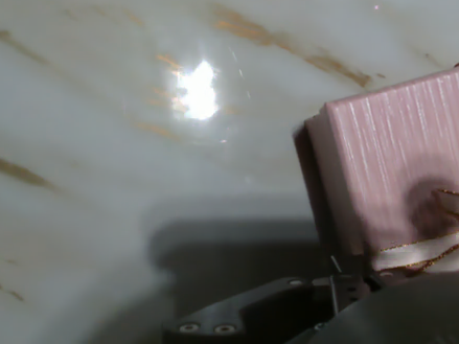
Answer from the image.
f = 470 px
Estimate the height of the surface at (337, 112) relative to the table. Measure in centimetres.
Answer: 7.5 centimetres.
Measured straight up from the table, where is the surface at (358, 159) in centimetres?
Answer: 7.7 centimetres.
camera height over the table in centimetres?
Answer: 26.9 centimetres.
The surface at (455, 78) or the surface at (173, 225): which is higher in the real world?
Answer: The surface at (455, 78).
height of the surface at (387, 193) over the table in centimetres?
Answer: 7.9 centimetres.
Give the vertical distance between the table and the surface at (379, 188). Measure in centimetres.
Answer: 7.9 centimetres.
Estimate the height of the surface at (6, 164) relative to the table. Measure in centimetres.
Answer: 0.0 centimetres.
